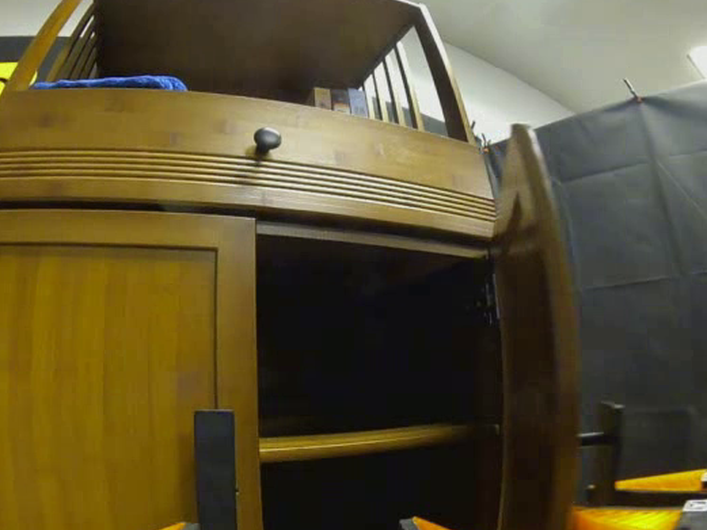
Question: The brown wooden shoe cabinet at (83, 414) is how far from the camera?
[A] 26.8 cm
[B] 8.4 cm
[C] 15.1 cm
[D] 4.7 cm
Answer: [A] 26.8 cm

Question: camera to the point at (421, 370) distance pls
[A] 127.4 cm
[B] 28.1 cm
[C] 59.8 cm
[D] 271.5 cm
Answer: [C] 59.8 cm

Question: quick check: the point at (341, 302) or the point at (516, 114) closer to cam?
[A] the point at (516, 114)
[B] the point at (341, 302)
Answer: [B] the point at (341, 302)

Question: Say the depth of the point at (303, 224).
[A] 41.5 cm
[B] 76.1 cm
Answer: [A] 41.5 cm

